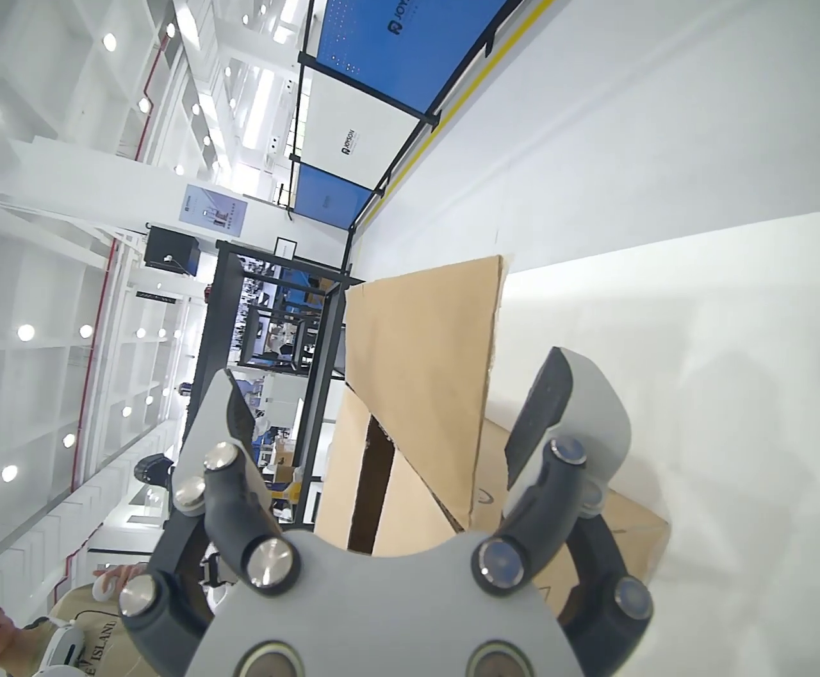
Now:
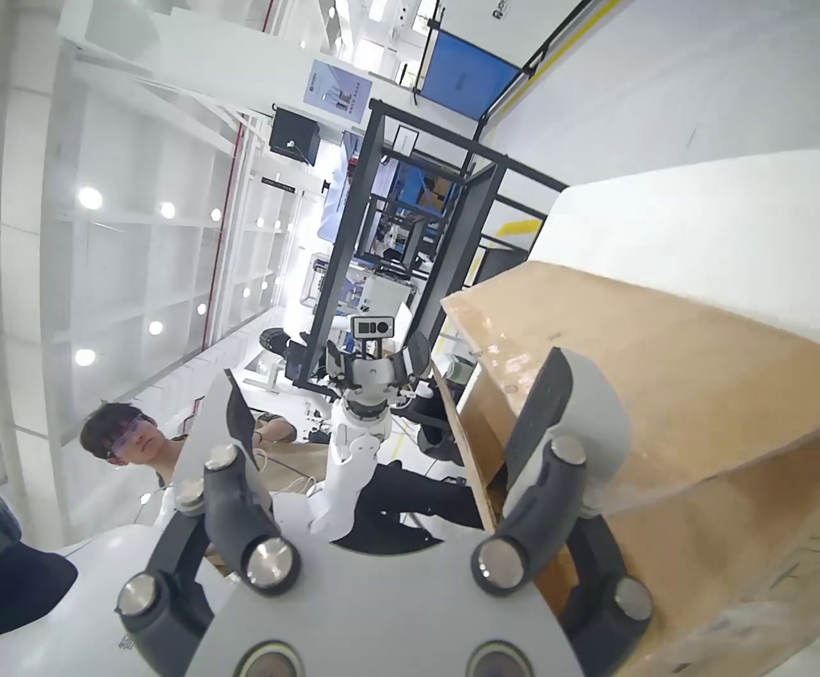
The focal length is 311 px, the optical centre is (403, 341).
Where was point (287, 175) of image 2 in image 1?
[169, 284]
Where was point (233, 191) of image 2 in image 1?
[107, 304]
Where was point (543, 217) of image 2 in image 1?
hidden
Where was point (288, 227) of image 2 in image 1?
[175, 334]
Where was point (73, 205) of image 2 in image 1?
out of view
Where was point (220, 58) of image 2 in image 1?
[84, 179]
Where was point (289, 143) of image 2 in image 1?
[167, 258]
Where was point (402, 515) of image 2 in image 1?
hidden
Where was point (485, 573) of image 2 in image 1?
on the gripper
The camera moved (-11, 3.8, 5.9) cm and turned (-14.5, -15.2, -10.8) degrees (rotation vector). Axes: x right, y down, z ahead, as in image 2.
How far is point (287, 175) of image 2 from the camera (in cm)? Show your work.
Same point in image 1: (169, 284)
Lens distortion: small
Without the rotation = (169, 284) rotated by (14.5, 15.2, 10.8) degrees = (284, 177)
Disparity in x = 284 - 287 = -3 px, too small to triangulate
Depth by eye ~ 463.9 cm
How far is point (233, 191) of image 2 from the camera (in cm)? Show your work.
Same point in image 1: (107, 304)
Lens distortion: too large to triangulate
Depth by eye ~ 466.6 cm
